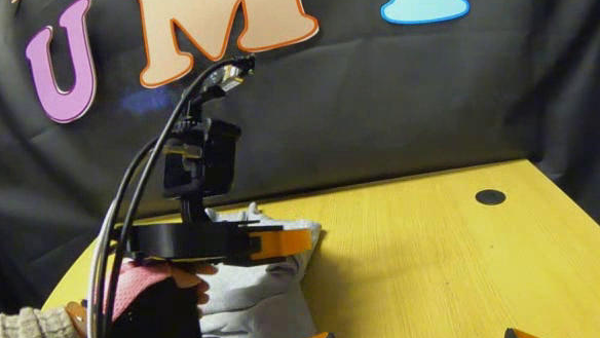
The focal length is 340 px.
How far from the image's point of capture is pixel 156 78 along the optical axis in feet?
2.04

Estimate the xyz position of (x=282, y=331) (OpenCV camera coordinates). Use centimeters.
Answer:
(-3.4, 20.3, 33.6)

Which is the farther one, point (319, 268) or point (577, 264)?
point (319, 268)

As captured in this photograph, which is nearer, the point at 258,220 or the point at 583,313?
the point at 583,313

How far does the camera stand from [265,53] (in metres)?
0.59

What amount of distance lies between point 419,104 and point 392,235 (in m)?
0.29

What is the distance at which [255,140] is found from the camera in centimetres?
64.8

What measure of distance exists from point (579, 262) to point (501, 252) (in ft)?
0.37

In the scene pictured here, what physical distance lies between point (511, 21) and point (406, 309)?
2.080 feet

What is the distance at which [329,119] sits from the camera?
2.026ft

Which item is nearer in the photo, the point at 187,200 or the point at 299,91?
the point at 187,200

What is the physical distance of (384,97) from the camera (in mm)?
590

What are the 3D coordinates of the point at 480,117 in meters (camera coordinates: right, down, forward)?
(0.348, -0.125, 0.576)

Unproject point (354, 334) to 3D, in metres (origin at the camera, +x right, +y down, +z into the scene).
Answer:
(0.048, 0.208, 0.323)

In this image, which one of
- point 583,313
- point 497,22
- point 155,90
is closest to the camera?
point 583,313

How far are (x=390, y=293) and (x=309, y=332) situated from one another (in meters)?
0.12

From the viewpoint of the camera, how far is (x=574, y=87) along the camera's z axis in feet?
1.77

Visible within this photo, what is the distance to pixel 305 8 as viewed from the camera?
554mm

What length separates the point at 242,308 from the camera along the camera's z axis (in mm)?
372

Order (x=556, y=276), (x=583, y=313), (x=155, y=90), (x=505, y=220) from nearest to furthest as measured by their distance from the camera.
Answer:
1. (x=583, y=313)
2. (x=556, y=276)
3. (x=505, y=220)
4. (x=155, y=90)

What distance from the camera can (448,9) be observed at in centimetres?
52.2

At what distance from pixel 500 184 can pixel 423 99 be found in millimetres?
238

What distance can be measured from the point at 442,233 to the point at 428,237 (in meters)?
0.02
